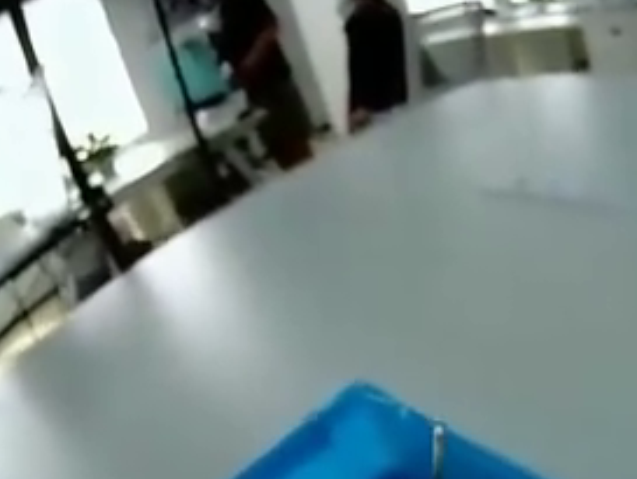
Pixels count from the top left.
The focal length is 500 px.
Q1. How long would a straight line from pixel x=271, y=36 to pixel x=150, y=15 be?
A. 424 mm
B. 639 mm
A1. B.

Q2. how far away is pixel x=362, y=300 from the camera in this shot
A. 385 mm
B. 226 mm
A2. A.

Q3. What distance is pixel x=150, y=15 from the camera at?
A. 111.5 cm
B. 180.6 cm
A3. B.

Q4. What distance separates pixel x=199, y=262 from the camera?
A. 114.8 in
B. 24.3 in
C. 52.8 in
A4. B.

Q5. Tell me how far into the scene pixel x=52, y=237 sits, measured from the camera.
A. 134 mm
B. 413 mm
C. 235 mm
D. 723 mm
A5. D.

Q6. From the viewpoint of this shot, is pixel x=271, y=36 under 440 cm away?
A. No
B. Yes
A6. B.

